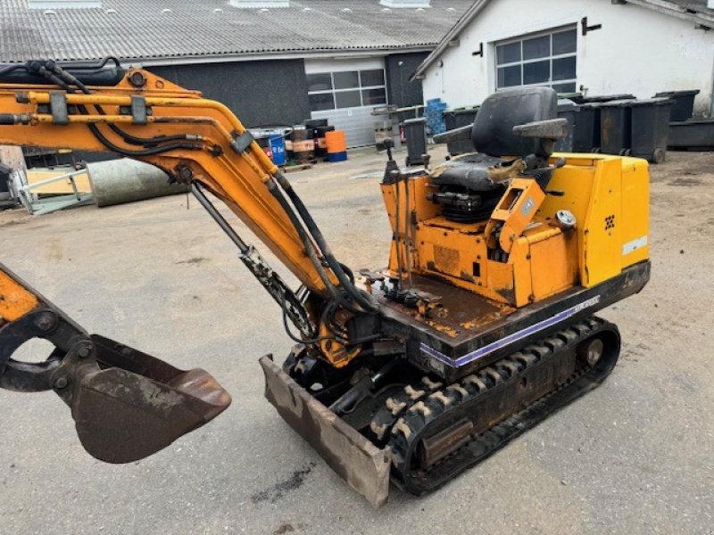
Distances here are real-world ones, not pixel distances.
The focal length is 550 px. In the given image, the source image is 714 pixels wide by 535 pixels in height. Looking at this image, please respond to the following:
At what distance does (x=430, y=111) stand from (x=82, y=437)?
20.5 metres

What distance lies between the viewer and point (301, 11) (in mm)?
25406

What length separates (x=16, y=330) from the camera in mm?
2209

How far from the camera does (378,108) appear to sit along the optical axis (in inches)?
873

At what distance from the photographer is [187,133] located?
2.55 metres

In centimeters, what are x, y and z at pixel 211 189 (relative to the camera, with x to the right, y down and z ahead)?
(-72, -39, 272)

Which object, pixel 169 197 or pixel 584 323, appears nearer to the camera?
pixel 584 323

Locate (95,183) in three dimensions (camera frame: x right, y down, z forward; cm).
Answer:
(-600, -193, 1254)

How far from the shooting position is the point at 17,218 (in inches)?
494

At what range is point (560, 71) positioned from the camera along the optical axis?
16266 mm

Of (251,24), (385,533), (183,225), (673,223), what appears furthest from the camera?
(251,24)

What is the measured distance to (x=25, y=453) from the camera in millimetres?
3695

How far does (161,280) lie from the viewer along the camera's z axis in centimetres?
723

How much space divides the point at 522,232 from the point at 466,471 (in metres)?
1.45

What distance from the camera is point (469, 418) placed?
3264 mm

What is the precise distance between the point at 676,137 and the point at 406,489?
12700mm

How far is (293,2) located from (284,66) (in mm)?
8787

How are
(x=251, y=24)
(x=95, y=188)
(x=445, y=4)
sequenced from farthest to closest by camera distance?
1. (x=445, y=4)
2. (x=251, y=24)
3. (x=95, y=188)

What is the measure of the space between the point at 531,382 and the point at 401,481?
3.90 ft

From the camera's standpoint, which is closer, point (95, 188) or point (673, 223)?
point (673, 223)

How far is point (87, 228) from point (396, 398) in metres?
9.54

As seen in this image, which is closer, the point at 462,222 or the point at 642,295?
the point at 462,222

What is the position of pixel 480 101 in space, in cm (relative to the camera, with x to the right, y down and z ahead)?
(427, -575, 1891)
